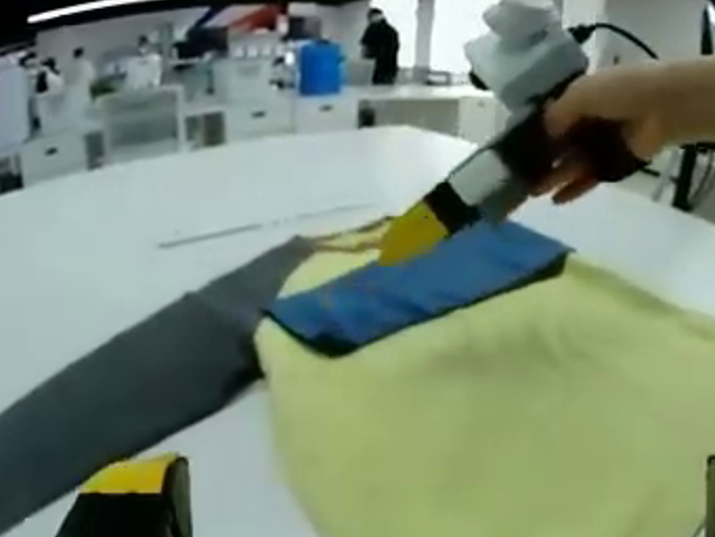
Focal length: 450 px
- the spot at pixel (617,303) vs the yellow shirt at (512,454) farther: the spot at pixel (617,303)
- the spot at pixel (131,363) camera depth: 29.4 centimetres
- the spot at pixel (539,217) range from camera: 55.6 centimetres
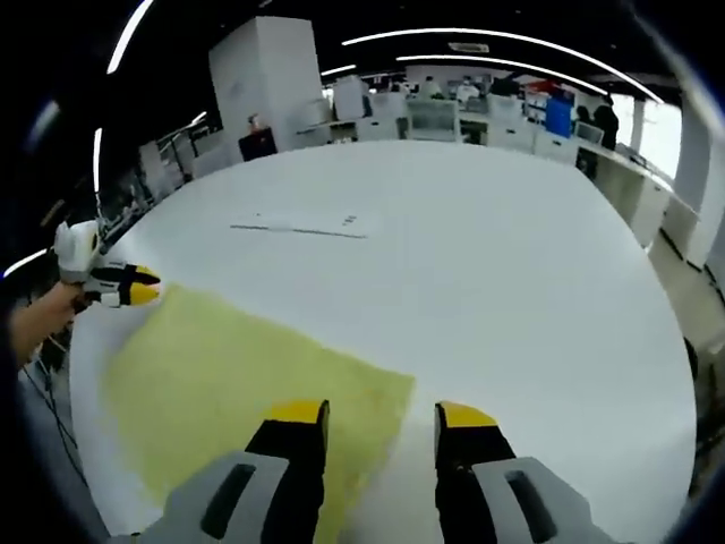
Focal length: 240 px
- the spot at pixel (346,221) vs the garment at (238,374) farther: the spot at pixel (346,221)
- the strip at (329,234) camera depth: 30.3 centimetres
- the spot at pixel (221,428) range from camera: 13.2 centimetres
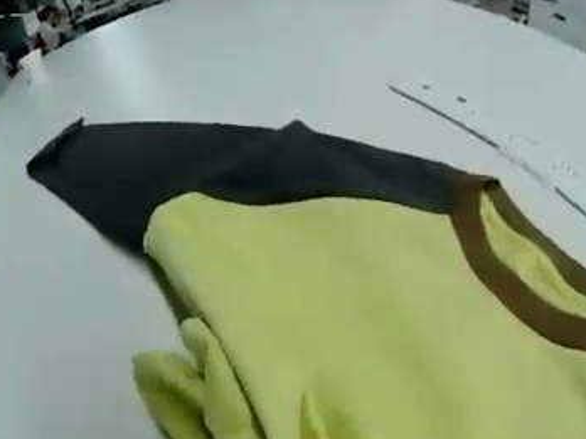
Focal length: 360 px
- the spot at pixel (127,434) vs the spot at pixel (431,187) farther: the spot at pixel (431,187)
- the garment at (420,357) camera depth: 12.8 centimetres
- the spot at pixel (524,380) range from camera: 11.7 centimetres
